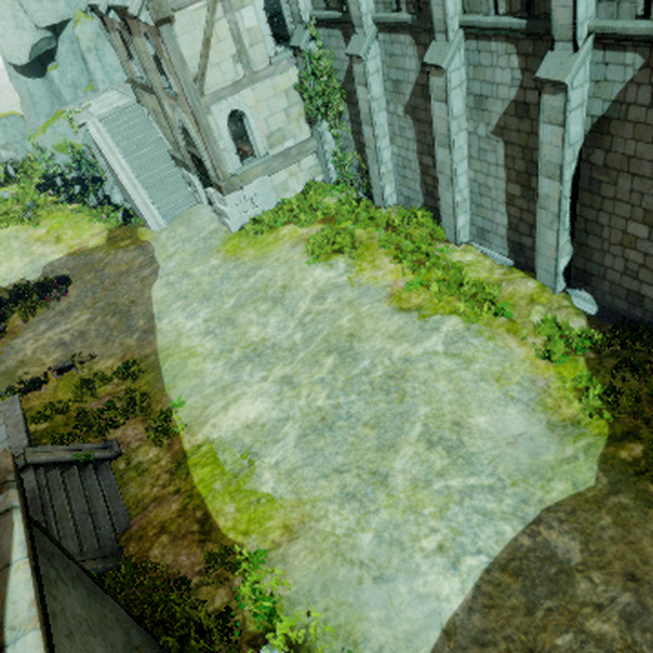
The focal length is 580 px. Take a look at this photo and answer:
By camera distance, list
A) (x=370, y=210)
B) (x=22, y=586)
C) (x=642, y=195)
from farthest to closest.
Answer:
(x=370, y=210) → (x=642, y=195) → (x=22, y=586)

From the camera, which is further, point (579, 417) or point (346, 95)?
point (346, 95)

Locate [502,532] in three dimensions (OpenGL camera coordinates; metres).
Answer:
(3.10, -3.66, -9.94)

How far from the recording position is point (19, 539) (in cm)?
590

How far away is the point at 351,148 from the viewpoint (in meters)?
20.9

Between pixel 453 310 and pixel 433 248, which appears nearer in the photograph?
pixel 453 310

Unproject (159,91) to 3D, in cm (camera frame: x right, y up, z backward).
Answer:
(-643, 877, -2337)

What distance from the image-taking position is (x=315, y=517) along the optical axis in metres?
11.0

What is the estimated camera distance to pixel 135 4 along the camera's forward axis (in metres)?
18.2

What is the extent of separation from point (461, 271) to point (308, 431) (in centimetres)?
619

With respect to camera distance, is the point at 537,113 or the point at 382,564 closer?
the point at 382,564

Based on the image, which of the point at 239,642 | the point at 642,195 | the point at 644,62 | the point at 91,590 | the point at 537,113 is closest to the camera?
the point at 91,590

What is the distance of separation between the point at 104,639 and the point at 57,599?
3.57ft

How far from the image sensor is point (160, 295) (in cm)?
2054

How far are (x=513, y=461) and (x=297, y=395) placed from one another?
5.24 m

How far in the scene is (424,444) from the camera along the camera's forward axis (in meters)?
11.7

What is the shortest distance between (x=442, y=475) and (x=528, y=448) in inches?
74.3

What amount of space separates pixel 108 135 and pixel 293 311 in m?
14.7

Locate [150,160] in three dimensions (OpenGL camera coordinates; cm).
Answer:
(-777, 705, -2644)

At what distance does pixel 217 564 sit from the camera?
34.1 feet

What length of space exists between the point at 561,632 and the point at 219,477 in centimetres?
729

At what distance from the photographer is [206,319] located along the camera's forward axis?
60.7ft

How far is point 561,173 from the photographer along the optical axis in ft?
42.7
